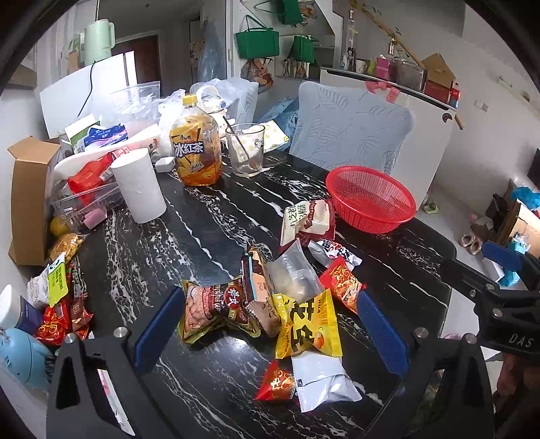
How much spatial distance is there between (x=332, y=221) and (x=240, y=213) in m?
0.17

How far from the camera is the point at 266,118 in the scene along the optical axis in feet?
5.27

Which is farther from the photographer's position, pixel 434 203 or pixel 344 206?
pixel 434 203

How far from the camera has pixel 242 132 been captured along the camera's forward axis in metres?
0.44

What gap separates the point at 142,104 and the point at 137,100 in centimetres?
2.6

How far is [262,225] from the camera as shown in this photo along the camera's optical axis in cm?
35.4

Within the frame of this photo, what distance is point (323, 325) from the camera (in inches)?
7.53

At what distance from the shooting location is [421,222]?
1.207ft

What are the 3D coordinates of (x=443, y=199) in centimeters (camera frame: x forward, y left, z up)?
(175.5, -202.6, 34.3)

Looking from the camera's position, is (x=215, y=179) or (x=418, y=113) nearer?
(x=215, y=179)

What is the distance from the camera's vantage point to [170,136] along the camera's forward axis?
1.173 ft

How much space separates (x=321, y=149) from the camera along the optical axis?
708mm

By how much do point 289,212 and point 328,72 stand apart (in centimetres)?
173.0

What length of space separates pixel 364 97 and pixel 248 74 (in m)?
1.60

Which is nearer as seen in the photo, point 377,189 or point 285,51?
point 377,189

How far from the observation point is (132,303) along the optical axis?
237 mm

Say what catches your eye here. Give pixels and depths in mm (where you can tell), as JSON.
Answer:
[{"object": "black marble table", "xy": [202, 236], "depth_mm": 334}, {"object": "covered chair", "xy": [350, 131], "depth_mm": 629}, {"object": "iced-tea bottle", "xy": [196, 152], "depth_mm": 377}, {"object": "empty red mesh basket", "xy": [370, 197]}, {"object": "paper roll", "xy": [138, 187], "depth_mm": 307}, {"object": "yellow packet", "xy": [308, 325], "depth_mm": 182}]

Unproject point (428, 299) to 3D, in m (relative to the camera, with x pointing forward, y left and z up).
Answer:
(0.241, -0.249, -0.110)
